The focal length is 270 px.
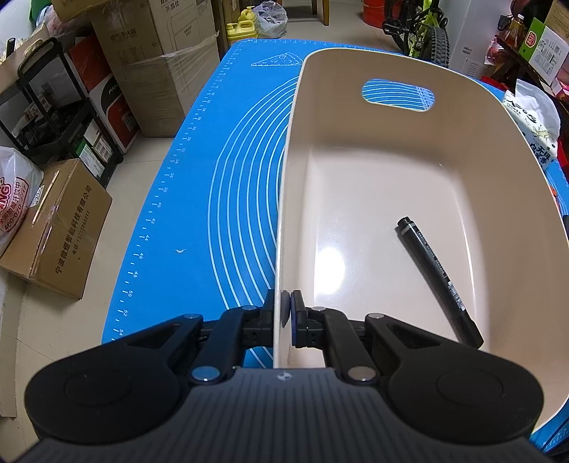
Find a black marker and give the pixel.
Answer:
(439, 283)

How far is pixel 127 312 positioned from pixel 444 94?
381 millimetres

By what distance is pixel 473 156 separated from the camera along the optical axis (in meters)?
0.228

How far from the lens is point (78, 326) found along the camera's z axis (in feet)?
2.000

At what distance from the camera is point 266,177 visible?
274 millimetres

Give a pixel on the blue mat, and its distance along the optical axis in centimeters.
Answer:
(228, 199), 26.1 centimeters

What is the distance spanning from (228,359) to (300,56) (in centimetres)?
47.8

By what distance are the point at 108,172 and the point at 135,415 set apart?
107.4 cm

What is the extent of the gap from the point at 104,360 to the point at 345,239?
0.701ft

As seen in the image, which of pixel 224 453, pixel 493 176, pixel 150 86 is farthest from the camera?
pixel 150 86

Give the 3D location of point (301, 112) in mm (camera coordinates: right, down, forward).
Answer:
(12, -90, 185)

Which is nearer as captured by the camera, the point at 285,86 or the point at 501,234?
the point at 501,234

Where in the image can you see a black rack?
(53, 107)

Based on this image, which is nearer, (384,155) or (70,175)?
(384,155)

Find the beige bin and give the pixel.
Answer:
(285, 199)

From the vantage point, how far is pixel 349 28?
1.443 metres

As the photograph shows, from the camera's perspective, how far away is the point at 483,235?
0.700 ft

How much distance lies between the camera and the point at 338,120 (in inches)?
10.18

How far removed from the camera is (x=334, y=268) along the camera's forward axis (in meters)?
0.226

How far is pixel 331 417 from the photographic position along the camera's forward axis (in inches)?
1.77

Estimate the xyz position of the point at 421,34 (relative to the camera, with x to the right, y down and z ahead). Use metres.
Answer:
(0.404, -0.585, 0.545)
